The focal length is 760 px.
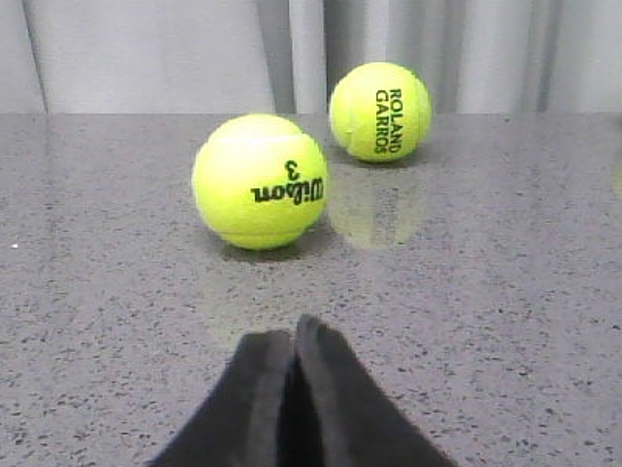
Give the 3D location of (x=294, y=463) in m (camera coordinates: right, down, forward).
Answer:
(-0.002, 0.031, 0.105)

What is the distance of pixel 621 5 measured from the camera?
2.044 ft

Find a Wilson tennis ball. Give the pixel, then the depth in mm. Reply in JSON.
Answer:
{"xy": [260, 181], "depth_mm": 354}

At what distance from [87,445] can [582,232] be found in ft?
0.914

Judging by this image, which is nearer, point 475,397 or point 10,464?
point 10,464

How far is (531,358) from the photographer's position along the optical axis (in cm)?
30.0

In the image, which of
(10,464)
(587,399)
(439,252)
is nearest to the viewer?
(10,464)

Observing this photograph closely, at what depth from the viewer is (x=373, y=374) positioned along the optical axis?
29.0cm

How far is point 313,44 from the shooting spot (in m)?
0.628

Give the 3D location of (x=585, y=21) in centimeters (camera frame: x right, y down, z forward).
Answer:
(22.7, -17.6, 63.6)

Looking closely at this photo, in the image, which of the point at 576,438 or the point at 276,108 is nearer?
the point at 576,438

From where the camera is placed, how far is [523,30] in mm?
632

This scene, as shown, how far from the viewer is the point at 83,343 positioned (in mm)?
312

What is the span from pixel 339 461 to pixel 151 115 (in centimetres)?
59.7

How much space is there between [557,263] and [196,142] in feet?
0.976

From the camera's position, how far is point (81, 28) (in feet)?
2.055

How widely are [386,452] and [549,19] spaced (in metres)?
0.629

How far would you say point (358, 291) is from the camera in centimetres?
34.9
